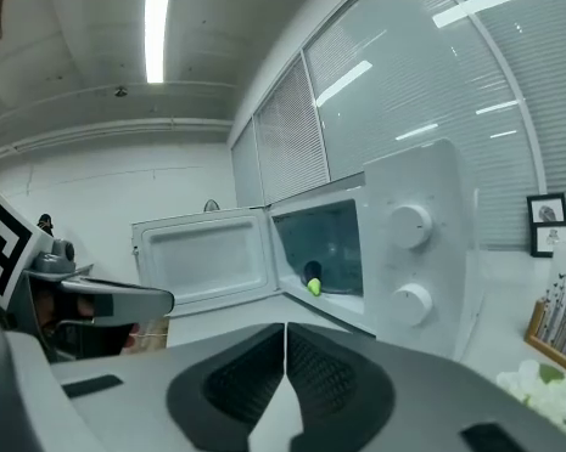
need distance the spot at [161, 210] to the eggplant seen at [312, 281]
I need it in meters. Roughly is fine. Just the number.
3.0
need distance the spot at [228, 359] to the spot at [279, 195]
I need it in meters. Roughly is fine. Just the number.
1.8
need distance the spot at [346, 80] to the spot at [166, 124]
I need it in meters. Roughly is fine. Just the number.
2.7
